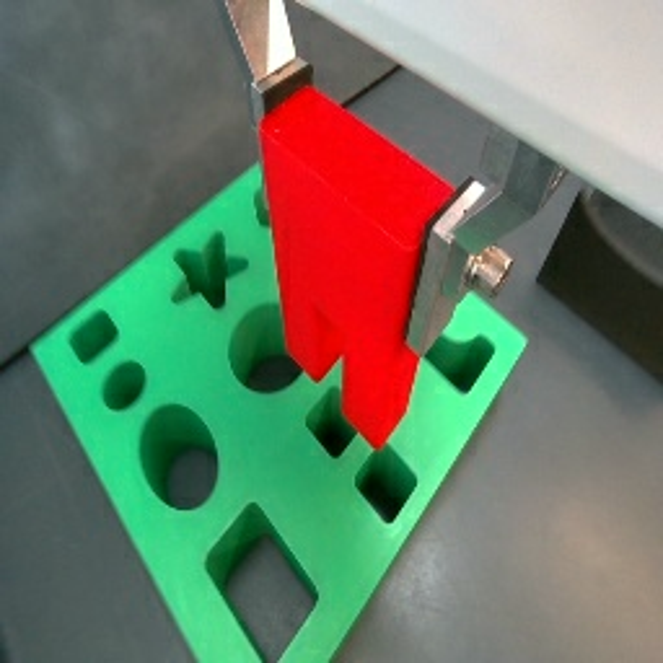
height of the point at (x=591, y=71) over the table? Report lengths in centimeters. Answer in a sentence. It's 23.2 cm up.
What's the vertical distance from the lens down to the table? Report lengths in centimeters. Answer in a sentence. It's 26.3 cm up.
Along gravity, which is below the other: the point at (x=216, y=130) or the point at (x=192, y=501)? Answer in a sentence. It's the point at (x=192, y=501).
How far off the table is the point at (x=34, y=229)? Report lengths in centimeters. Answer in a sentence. Its height is 4.7 cm.
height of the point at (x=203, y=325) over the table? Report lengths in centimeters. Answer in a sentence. It's 4.9 cm up.
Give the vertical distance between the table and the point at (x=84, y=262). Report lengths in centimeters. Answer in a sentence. It's 1.8 cm up.
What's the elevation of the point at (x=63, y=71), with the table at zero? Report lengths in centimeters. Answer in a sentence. Its height is 9.8 cm.
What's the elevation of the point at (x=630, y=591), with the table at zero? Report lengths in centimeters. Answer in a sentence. Its height is 0.0 cm.
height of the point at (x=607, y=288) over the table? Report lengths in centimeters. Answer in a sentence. It's 3.2 cm up.
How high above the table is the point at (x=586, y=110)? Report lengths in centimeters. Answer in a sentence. Its height is 22.8 cm.
